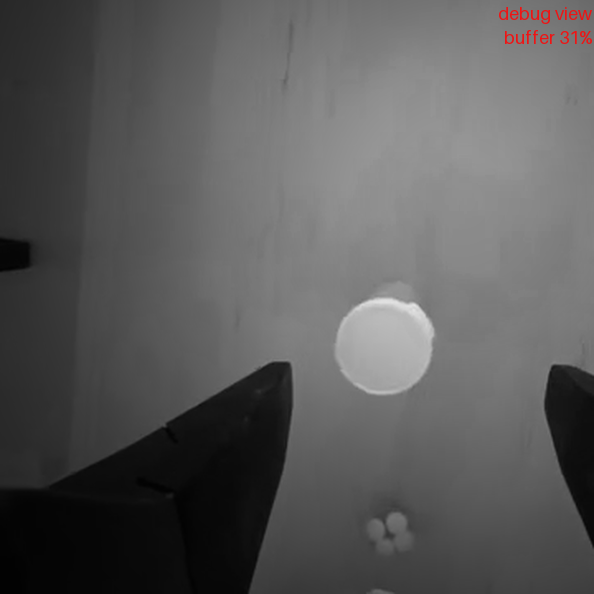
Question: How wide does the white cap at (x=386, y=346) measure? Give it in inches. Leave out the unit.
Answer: 1.1

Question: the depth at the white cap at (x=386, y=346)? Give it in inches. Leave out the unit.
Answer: 5.6

